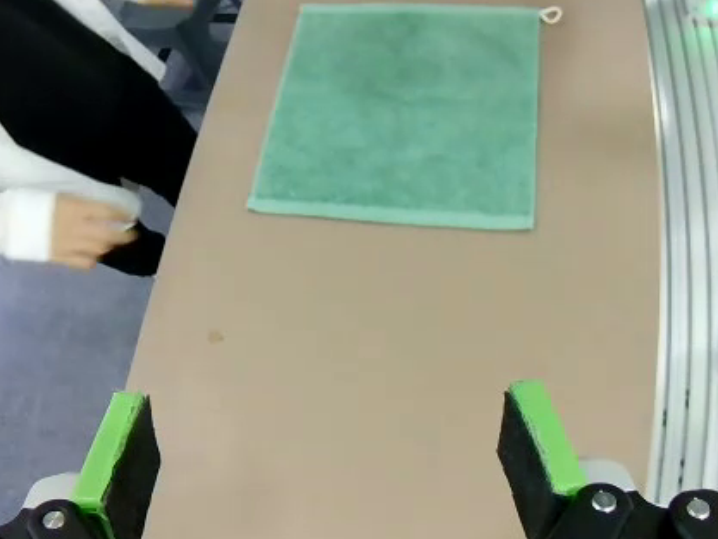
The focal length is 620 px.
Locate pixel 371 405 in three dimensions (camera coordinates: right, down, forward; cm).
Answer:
(1.4, 14.6, 65.9)

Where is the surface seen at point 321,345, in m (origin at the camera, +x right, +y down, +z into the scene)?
(-0.042, 0.084, 0.691)

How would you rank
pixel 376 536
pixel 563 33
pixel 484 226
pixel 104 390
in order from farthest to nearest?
pixel 104 390 → pixel 563 33 → pixel 484 226 → pixel 376 536

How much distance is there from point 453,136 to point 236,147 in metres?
0.284

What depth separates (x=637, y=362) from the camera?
0.618 meters

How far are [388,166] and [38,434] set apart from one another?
151.1 cm

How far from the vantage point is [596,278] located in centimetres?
65.8

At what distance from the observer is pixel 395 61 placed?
80.2 centimetres

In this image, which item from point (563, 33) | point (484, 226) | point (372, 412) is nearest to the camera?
point (372, 412)

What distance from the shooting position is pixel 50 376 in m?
1.742

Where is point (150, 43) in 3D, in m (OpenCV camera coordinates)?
(-0.598, -0.646, 1.649)

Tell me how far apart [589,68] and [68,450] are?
5.461 feet

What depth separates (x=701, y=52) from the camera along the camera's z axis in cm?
87.3

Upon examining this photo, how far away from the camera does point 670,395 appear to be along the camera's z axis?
2.381 ft

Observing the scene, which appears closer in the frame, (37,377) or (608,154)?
(608,154)

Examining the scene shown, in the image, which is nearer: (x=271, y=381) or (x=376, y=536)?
(x=376, y=536)

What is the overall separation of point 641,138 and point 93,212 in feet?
2.265

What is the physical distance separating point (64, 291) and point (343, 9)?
141.4 centimetres

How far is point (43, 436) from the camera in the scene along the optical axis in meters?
1.680

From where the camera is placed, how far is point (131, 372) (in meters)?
0.721

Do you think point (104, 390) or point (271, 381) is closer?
point (271, 381)

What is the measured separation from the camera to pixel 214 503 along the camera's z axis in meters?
0.650

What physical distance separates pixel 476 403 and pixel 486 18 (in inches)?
20.23
